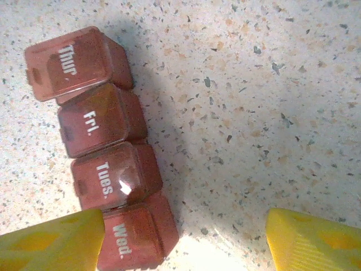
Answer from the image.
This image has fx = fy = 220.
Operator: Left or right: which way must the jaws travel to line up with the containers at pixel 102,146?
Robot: left
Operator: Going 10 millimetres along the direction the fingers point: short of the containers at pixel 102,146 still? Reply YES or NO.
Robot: YES
